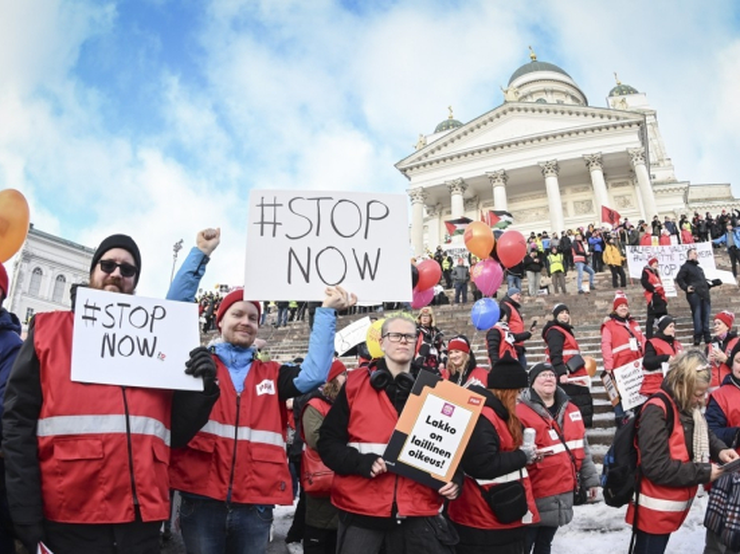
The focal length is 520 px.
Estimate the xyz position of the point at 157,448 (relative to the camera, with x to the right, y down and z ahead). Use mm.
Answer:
(-910, 738, 2217)

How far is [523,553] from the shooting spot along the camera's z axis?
2992mm

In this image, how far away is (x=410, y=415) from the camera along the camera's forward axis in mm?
2579

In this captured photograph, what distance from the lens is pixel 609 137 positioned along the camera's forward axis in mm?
36886

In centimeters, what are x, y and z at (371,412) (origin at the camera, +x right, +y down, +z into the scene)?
(1, 70, 267)

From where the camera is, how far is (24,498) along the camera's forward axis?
1956 mm

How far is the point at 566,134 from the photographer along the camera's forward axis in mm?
37748

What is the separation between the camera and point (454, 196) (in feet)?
129

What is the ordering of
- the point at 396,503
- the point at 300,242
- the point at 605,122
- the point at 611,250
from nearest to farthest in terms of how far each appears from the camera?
the point at 396,503
the point at 300,242
the point at 611,250
the point at 605,122

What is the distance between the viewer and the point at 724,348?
4.93 m

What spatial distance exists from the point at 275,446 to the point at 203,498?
417 mm

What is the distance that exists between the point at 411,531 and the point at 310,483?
134 cm

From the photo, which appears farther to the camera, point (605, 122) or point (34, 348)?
point (605, 122)

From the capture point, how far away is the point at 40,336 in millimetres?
2160

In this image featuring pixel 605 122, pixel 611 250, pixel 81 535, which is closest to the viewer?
pixel 81 535

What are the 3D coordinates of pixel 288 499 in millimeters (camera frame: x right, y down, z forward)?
(-416, 1133, 2622)

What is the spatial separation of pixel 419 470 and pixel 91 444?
1450 millimetres

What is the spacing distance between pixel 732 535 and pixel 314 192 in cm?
339

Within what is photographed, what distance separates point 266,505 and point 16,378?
1300 mm

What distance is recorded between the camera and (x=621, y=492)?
10.2 feet

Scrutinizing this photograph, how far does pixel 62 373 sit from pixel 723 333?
669 centimetres

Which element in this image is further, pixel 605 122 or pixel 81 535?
pixel 605 122

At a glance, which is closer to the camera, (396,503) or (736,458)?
(396,503)
